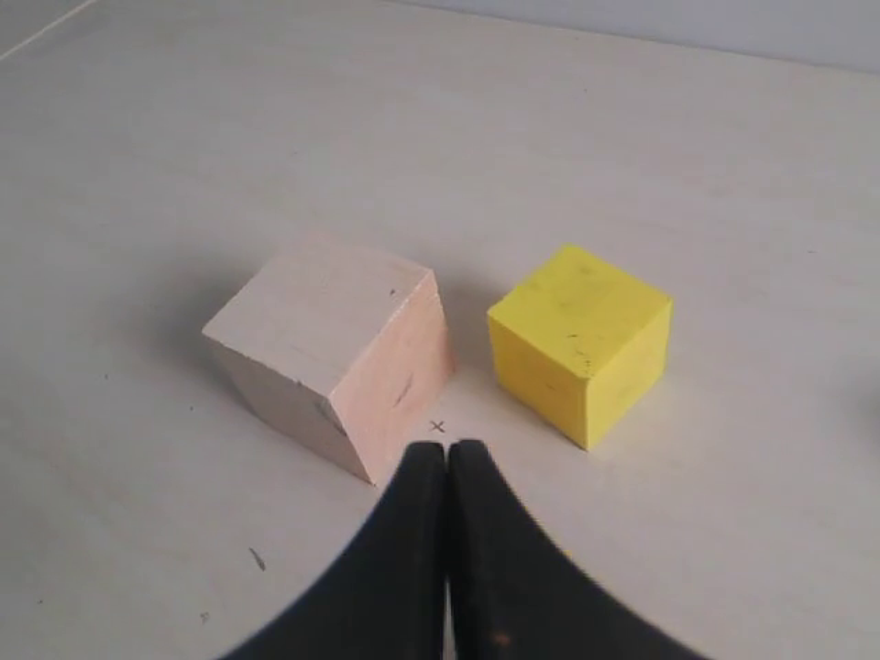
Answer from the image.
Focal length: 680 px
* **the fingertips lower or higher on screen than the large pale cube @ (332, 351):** lower
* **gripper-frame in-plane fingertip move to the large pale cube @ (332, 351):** 0.046 metres left, then 0.048 metres down
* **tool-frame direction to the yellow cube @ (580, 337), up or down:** down
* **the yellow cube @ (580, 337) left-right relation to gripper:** right
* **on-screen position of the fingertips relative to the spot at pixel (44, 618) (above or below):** above
